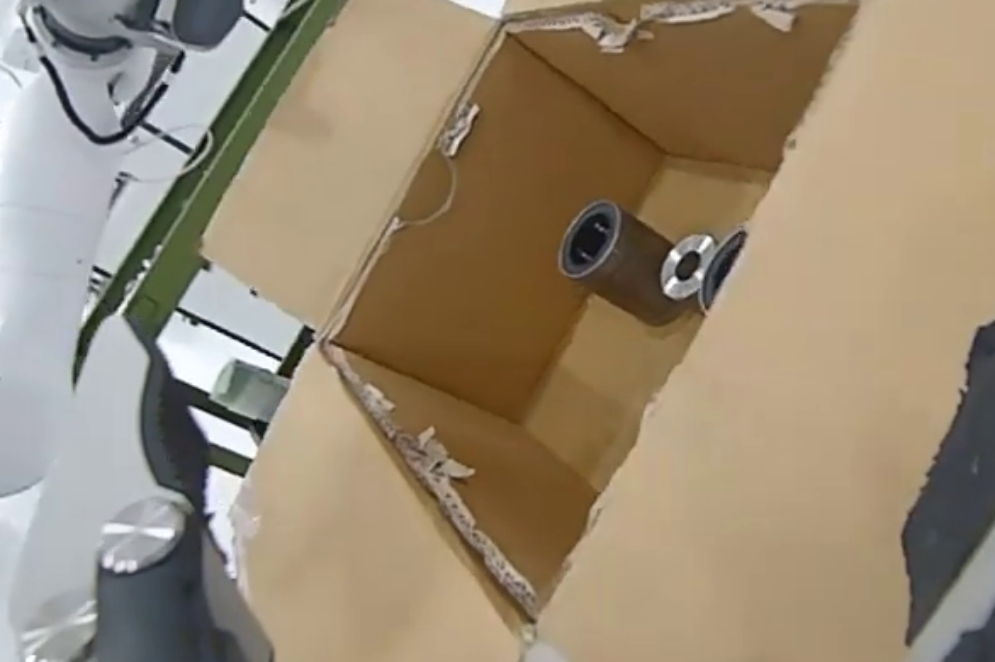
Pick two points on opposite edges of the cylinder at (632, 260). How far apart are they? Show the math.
Physical span ≈ 5.1 cm
Edges: (607, 301), (653, 228)
Apparent span = √((653 − 607)² + (301 − 228)²) = 86 px
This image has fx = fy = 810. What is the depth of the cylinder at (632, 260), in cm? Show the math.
Distance = focal length × physical span / apparent span = 810 × 5.1 / 86 = 48.0 cm
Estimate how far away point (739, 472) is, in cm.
20.8
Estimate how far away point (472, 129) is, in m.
0.510
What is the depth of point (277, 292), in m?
0.507
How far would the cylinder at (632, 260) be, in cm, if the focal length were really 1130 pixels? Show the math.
Distance = focal length × physical span / apparent span = 1130 × 5.1 / 86 = 67.0 cm
